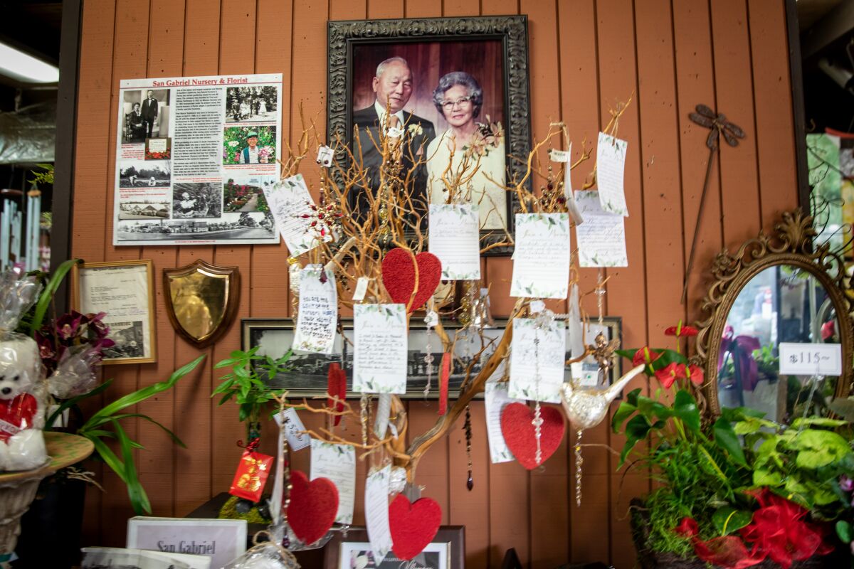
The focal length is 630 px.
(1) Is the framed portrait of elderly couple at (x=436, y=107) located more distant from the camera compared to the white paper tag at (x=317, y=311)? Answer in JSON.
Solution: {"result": true}
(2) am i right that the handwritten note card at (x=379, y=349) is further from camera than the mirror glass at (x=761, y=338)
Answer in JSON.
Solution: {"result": false}
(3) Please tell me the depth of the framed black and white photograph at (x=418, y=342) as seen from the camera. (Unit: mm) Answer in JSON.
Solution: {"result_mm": 1547}
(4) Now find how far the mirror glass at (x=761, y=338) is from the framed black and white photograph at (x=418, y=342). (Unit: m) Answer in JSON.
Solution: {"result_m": 0.845}
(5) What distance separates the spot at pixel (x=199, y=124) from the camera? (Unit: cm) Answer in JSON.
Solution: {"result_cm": 163.9}
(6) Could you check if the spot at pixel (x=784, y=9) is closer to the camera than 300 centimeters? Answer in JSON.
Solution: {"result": true}
